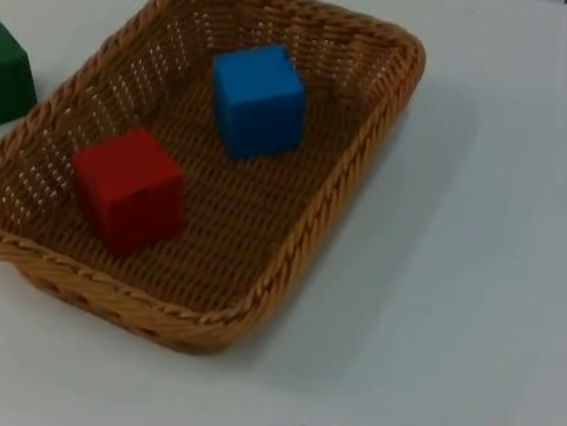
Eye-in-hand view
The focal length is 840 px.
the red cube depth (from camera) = 18.6in
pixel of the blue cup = no blue cup in view
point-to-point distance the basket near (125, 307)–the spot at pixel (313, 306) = 5.0in
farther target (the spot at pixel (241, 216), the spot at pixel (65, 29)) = the spot at pixel (65, 29)
